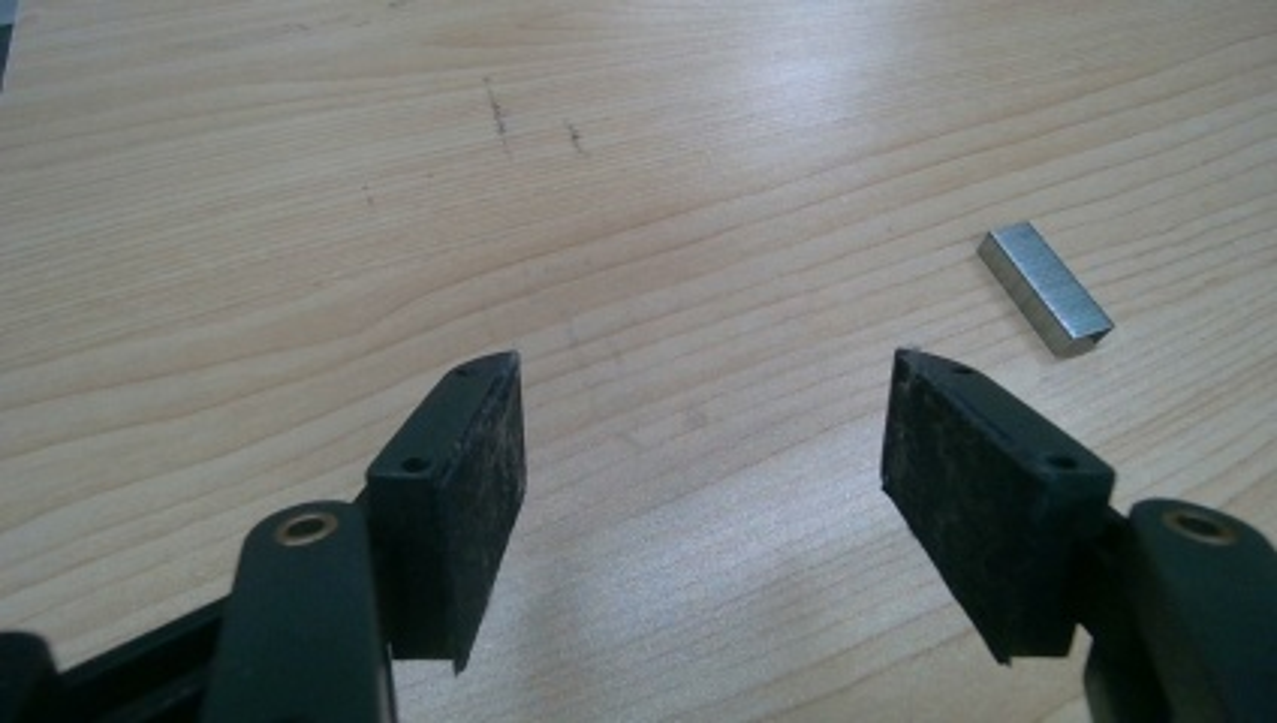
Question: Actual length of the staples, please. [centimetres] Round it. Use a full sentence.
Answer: Physically, the staples is about 4 cm in length.

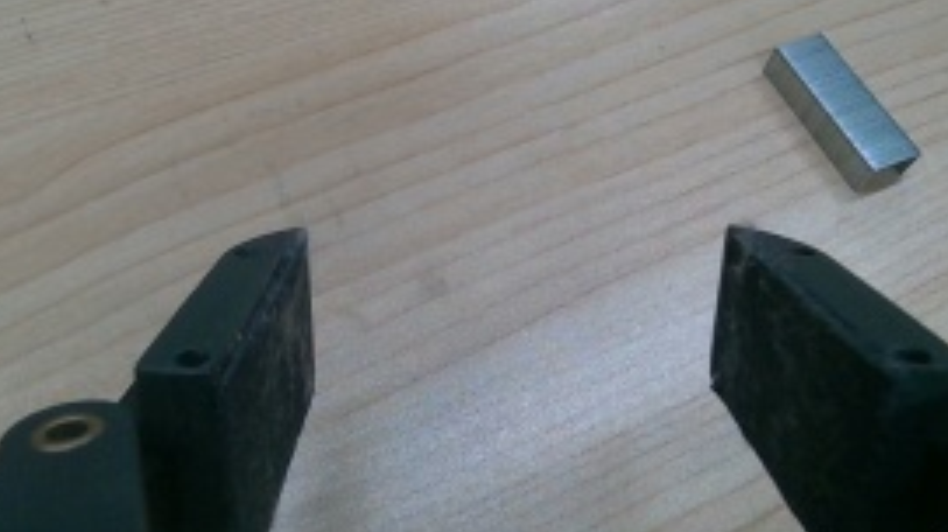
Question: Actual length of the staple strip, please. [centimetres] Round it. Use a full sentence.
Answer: Physically, the staple strip is about 4 cm in length.

